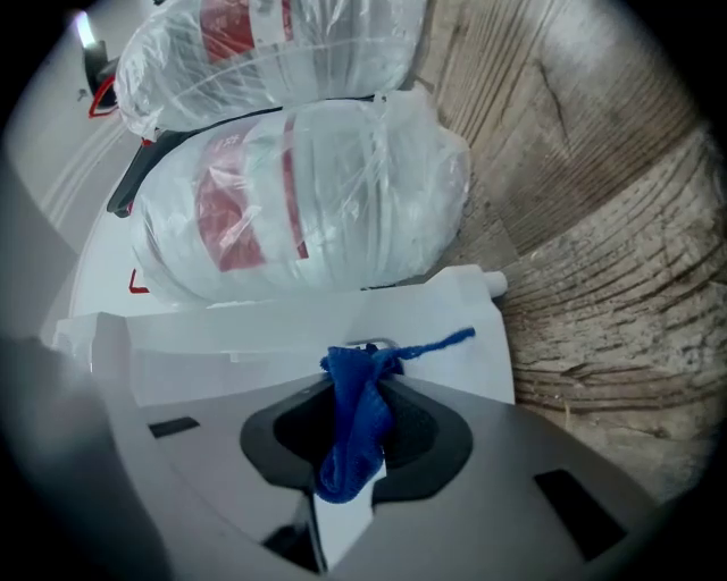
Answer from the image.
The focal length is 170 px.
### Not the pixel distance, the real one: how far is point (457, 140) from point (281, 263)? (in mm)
Straight line: 197 millimeters.

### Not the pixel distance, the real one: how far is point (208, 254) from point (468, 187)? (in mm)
Straight line: 258 millimeters.

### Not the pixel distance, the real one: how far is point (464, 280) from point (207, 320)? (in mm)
Straight line: 198 millimeters.

